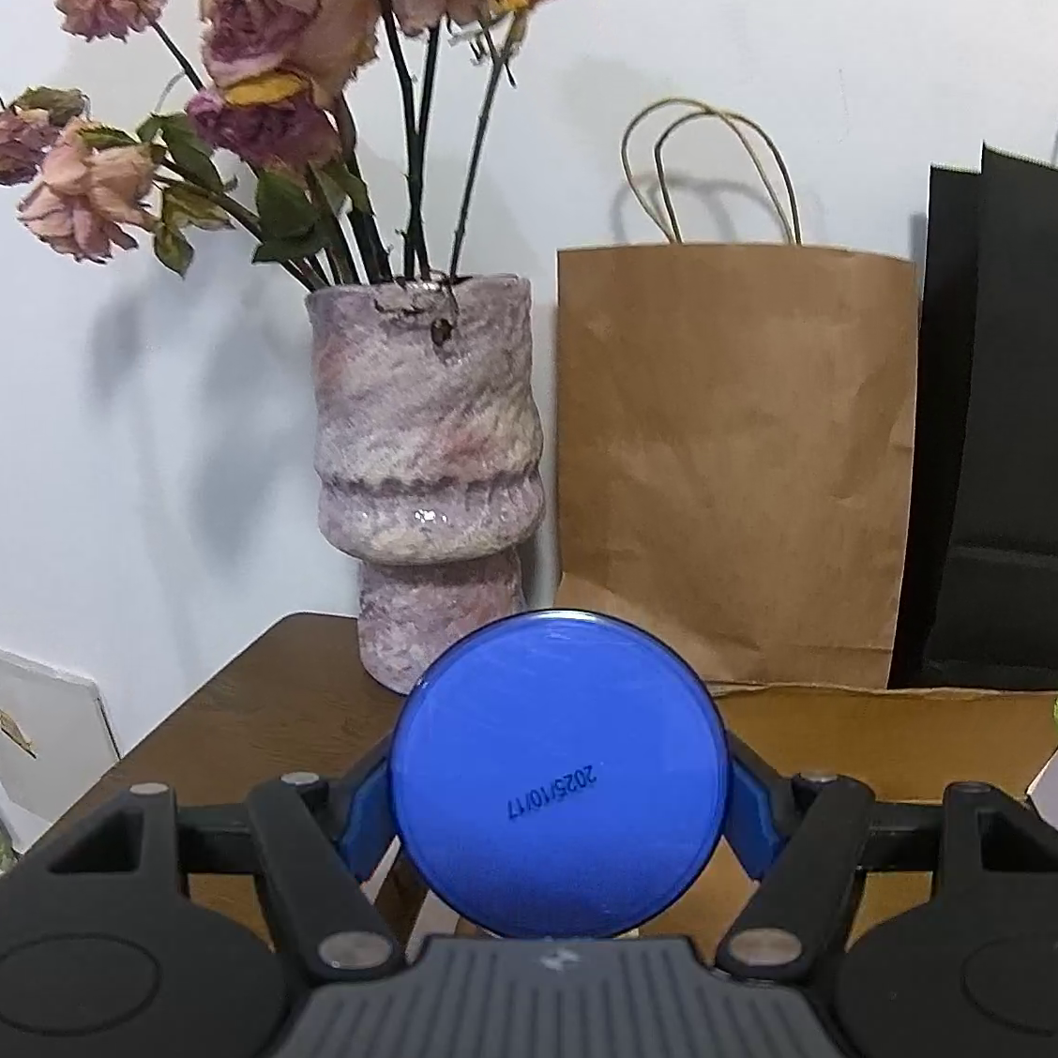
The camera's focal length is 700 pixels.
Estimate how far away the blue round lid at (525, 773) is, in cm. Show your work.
True span ≈ 6.1 cm
Edges: (391, 773), (727, 773)
Span in the image = 727 − 391 = 336 px
Distance from the camera = focal length × true span / span in the image = 700 × 6.1 / 336 = 12.7 cm
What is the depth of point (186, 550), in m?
0.563
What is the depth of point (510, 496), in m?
0.374
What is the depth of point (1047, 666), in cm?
31.2
